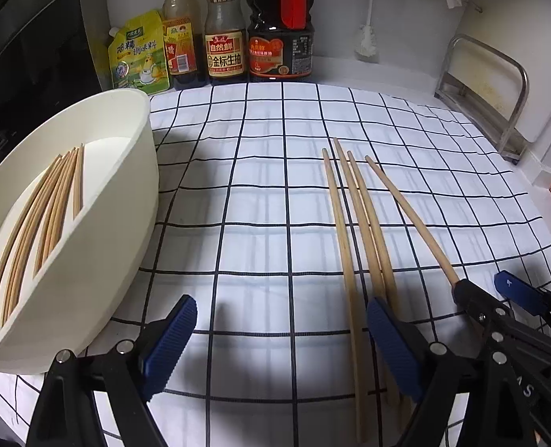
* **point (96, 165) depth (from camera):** 0.191 m.
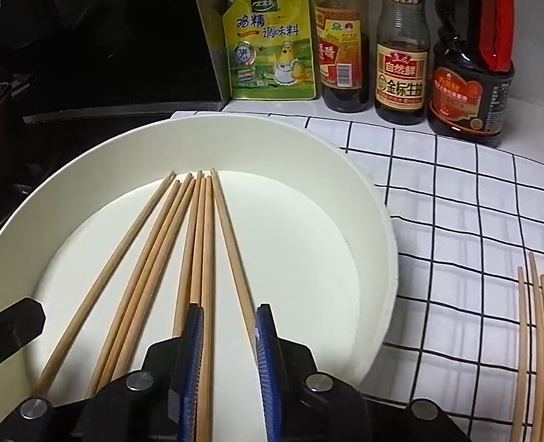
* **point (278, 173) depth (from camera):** 0.287 m.
